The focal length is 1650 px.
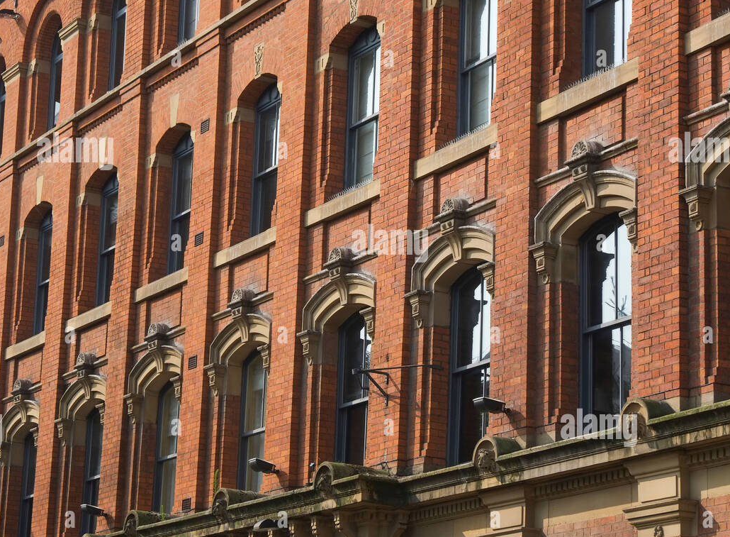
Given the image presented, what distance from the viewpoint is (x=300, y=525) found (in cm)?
2150

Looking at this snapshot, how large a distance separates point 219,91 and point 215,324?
387cm

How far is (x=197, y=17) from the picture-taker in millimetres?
28616

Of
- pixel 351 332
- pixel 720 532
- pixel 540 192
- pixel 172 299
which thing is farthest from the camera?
pixel 172 299

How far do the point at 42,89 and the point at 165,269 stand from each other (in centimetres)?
790

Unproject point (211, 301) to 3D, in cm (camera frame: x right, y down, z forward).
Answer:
(-239, 52, 2572)

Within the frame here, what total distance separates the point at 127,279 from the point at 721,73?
1369cm

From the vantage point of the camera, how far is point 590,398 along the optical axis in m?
18.6

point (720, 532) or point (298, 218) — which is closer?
point (720, 532)

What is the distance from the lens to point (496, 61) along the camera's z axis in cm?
2071

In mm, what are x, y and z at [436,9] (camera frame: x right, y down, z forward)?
(962, -3459, 22021)

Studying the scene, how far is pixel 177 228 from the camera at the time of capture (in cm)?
2798

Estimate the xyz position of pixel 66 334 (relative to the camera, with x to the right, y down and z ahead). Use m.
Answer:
(-5.47, 1.21, 30.24)

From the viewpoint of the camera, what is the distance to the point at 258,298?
2463cm

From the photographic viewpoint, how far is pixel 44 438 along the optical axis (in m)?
30.0

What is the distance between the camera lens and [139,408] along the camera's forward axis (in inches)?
1073

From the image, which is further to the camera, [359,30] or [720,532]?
[359,30]

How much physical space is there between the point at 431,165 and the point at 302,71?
3.86 metres

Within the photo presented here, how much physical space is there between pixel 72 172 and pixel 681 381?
56.4 feet

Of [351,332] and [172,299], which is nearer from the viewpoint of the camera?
[351,332]

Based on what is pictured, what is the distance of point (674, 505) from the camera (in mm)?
16335

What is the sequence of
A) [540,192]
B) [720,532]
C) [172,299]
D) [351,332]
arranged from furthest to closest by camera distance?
[172,299], [351,332], [540,192], [720,532]

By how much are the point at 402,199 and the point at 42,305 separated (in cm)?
1294
